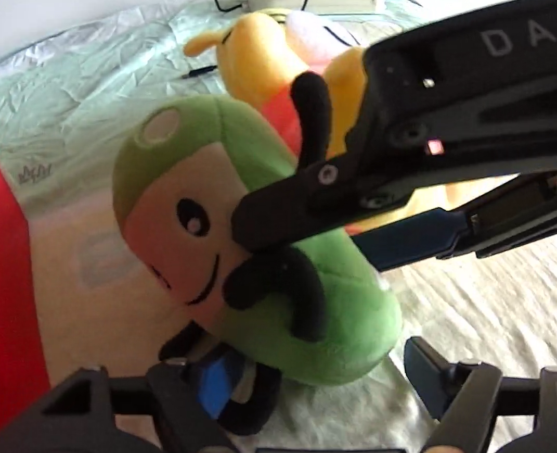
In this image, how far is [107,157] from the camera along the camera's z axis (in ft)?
0.822

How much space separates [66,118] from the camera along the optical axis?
0.941 feet

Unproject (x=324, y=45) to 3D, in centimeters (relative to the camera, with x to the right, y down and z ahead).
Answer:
(2.1, -9.4, 18.5)

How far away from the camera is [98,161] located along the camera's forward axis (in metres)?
0.248

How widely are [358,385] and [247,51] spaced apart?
15.4cm

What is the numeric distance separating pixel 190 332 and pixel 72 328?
65 mm

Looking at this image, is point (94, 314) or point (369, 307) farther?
point (94, 314)

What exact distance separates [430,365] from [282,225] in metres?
0.065

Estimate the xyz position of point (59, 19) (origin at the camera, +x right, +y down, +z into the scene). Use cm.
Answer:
(-30.5, -27.7, 40.5)

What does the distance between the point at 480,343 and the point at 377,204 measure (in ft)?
0.404

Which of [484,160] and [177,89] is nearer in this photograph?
[484,160]

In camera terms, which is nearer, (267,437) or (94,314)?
(267,437)

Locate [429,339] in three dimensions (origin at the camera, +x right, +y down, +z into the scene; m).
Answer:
(0.068, 0.052, 0.162)

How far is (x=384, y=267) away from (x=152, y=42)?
14.13 inches

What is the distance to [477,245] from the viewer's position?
5.02 inches

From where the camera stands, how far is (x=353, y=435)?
0.137 meters

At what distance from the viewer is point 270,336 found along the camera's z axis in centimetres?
11.8

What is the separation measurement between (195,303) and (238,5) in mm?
445

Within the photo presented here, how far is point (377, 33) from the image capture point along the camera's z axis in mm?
384

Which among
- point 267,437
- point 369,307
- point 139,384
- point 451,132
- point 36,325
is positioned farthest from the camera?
point 36,325

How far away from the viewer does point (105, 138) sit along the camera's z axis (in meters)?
0.265

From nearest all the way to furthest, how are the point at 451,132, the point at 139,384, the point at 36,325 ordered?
the point at 451,132, the point at 139,384, the point at 36,325

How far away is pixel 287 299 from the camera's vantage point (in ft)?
0.369
